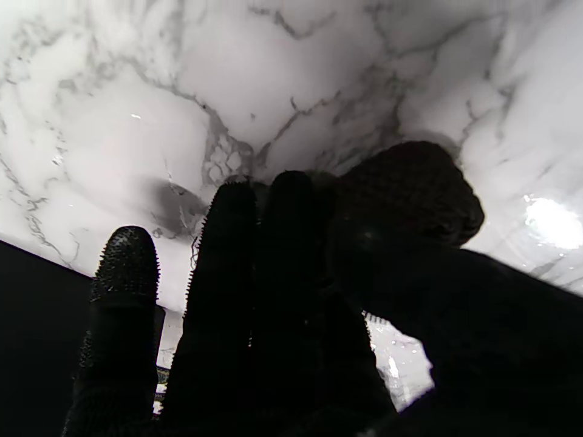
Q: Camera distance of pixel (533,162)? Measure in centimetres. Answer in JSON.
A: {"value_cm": 13.3}
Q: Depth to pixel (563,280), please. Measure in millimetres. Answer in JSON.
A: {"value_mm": 208}
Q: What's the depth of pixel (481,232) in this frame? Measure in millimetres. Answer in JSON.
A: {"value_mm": 165}
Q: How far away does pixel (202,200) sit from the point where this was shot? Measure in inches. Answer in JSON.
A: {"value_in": 5.4}
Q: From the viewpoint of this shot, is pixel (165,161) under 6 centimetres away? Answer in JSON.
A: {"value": false}
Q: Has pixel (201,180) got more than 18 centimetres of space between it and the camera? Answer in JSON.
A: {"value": false}
